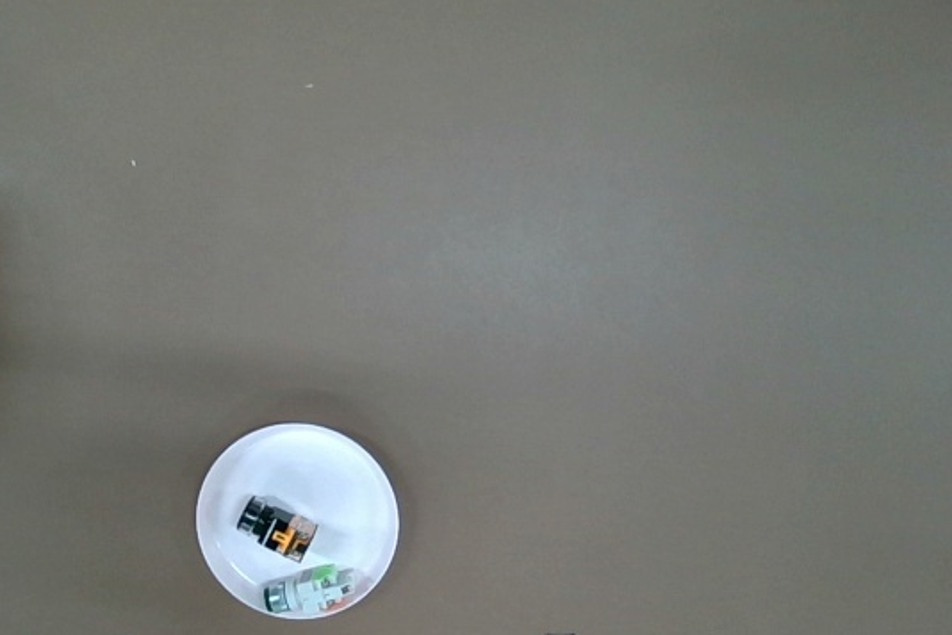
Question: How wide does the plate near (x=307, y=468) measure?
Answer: 18.4 cm

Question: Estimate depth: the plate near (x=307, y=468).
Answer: 63.0 cm

